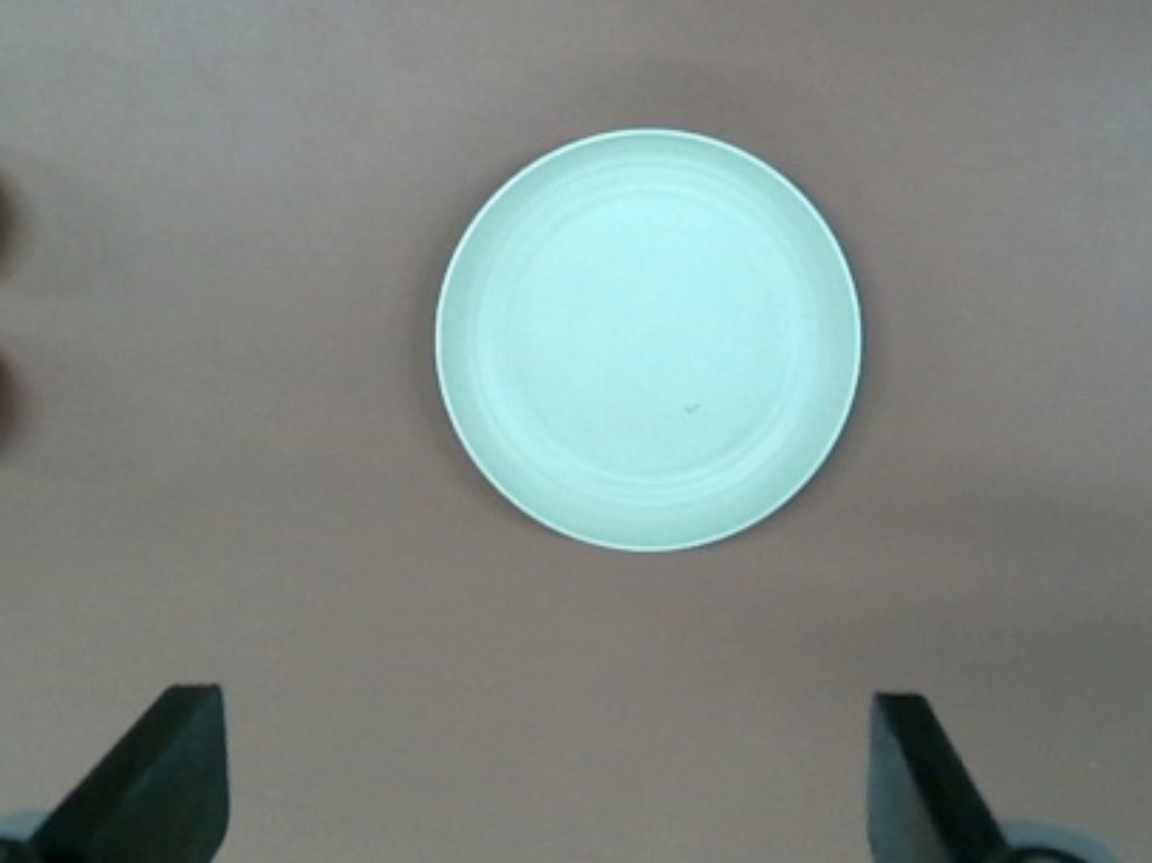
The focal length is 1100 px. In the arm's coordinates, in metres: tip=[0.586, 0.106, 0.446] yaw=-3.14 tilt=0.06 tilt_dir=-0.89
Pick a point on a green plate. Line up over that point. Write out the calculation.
Green plate: at (652, 321)
Spot straight below the gripper: (631, 371)
Offset right in the picture ≈ 0.011 m
Offset up in the picture ≈ 0.027 m
Picture right, in the arm's axes = (cos(yaw), sin(yaw)) = (cos(-3.14), sin(-3.14)) = (-1.000, -0.002)
Picture up, in the arm's axes = (-sin(yaw), cos(yaw)) = (0.002, -1.000)
Move = offset right × picture right + offset up × picture up = 0.011 × (-1.000, -0.002) + 0.027 × (0.002, -1.000) = (-0.011, -0.027) m
Target = tip + move = (0.586, 0.106) + (-0.011, -0.027) = (0.575, 0.079) m
Length of the move = √((-0.011)² + (-0.027)²) = 0.029 m
Lined up before the move (within 0.02 m)? 0.029 ≥ 0.02, so no
